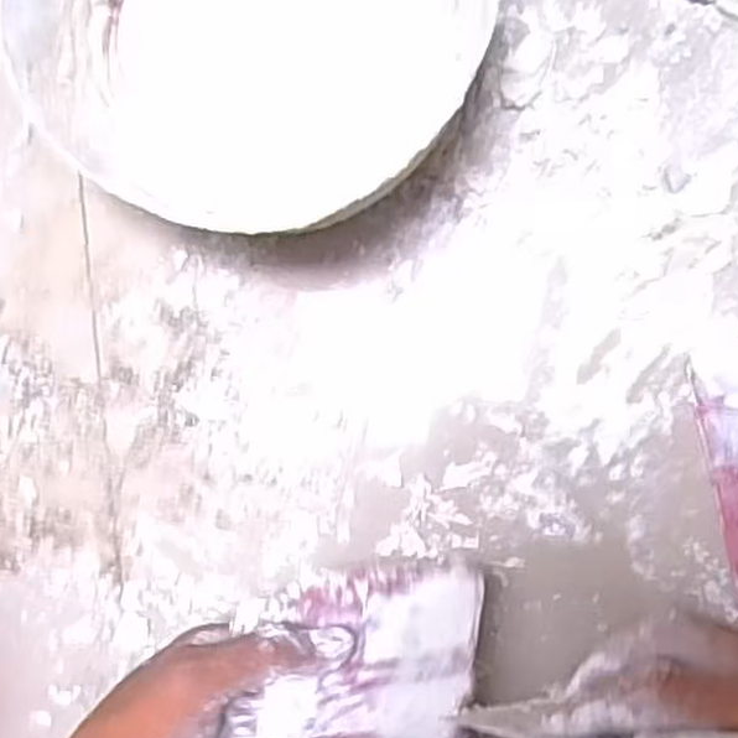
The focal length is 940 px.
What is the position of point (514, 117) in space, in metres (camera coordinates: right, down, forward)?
(0.064, -0.109, 0.434)

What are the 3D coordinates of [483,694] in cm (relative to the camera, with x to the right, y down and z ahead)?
(5.2, 15.0, 41.4)

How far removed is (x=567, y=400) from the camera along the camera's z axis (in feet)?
1.394

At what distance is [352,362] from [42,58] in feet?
0.598

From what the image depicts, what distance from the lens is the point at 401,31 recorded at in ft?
1.440

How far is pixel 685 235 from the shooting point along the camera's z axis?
0.415 metres

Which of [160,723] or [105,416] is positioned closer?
[160,723]

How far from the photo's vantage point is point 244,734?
338mm

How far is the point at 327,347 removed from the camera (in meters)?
0.438

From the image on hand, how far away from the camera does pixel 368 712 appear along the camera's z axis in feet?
1.112

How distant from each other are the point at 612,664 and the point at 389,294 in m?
0.200

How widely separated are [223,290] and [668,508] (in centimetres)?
22.6

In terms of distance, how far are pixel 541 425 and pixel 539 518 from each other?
4.2cm

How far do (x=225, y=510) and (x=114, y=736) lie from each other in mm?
135

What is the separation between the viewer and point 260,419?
43.8cm

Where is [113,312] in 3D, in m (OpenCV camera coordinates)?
(-0.121, -0.024, 0.448)

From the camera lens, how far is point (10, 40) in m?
0.401

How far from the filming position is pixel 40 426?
1.466 feet

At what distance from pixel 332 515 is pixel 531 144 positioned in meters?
0.189

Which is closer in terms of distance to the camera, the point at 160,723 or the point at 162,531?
the point at 160,723
